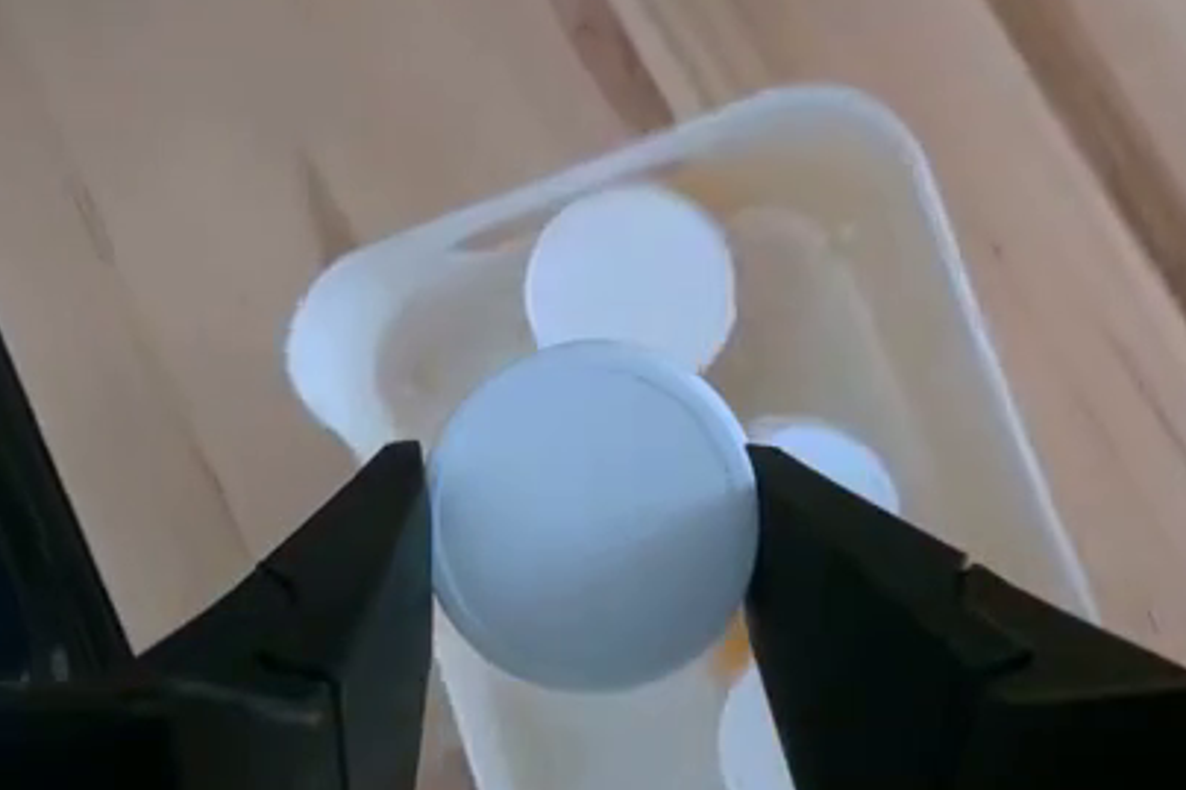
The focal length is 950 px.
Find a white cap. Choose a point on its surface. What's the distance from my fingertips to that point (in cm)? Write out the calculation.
Where the fingertips would meet: at (595, 484), depth ≈ 10.9 cm
White cap: at (591, 480), depth ≈ 9.5 cm
Forward = object depth - fingertip depth = 9.5 - 10.9 = -1.4 cm
Right of the fingertips ≈ -0.2 cm
Down from the fingertips ≈ -0.3 cm
Distance = sqrt(forward^2 + right^2 + down^2) = sqrt((-1.4)^2 + (-0.2)^2 + (-0.3)^2) = 1.4 cm
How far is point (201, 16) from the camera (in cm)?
31.2
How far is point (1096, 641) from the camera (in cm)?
6.3
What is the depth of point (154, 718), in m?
0.04
